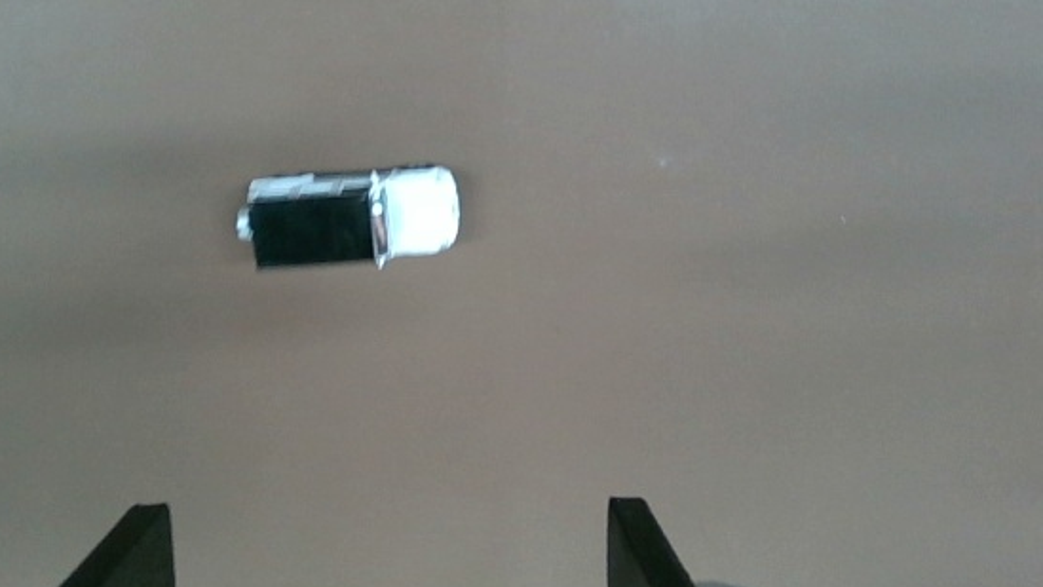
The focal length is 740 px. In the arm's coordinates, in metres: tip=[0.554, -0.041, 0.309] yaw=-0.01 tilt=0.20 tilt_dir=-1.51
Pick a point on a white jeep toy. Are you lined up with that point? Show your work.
White jeep toy: pixel (350, 215)
Spot straight below the gripper: (415, 202)
Error right in the image ≈ -0.038 m
Error up in the image ≈ -0.003 m
Image right, in the arm's axes = (cos(yaw), sin(yaw)) = (cos(-0.01), sin(-0.01)) = (1.000, -0.010)
Image up, in the arm's axes = (-sin(yaw), cos(yaw)) = (0.010, 1.000)
Move = error right × image right + error up × image up = -0.038 × (1.000, -0.010) + (-0.003) × (0.010, 1.000) = (-0.038, -0.003) m
New position = tip + move = (0.554, -0.041) + (-0.038, -0.003) = (0.516, -0.044) m
Length of the move = √((-0.038)² + (-0.003)²) = 0.038 m
Lined up (within 0.02 m)? 0.038 ≥ 0.02, so no
